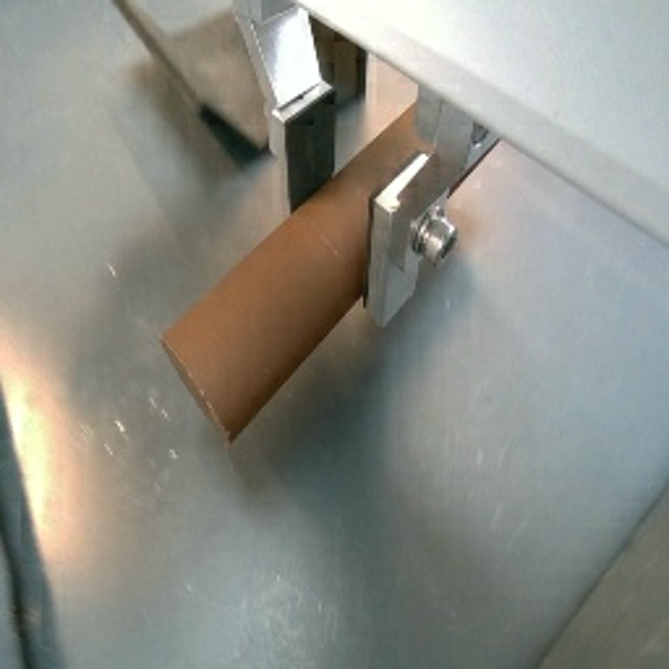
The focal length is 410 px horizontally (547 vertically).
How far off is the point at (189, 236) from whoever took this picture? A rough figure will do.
Roughly 20 cm from the viewpoint.
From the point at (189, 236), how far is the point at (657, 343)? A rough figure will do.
21 cm or so.
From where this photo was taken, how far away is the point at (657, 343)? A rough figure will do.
Maybe 17 cm.
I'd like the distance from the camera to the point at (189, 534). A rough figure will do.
It's roughly 14 cm from the lens.
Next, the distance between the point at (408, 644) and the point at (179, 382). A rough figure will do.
Around 11 cm, point to point.
